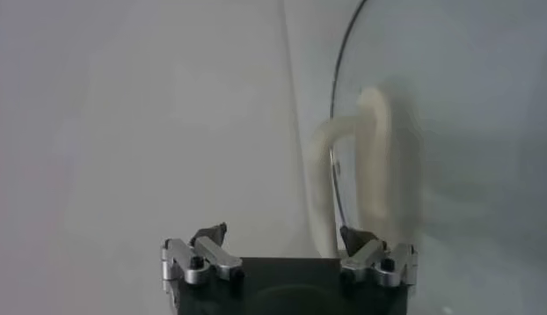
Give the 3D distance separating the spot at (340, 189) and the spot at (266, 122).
20.4 cm
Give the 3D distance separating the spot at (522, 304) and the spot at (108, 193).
54.7 cm
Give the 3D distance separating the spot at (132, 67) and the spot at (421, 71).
44.5 cm
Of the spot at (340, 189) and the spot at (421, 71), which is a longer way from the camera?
The spot at (340, 189)
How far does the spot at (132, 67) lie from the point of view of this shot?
47.5 cm
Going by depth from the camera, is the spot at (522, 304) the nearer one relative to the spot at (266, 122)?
Yes
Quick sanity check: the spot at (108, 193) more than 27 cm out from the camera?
Yes
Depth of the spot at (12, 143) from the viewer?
47.5 cm
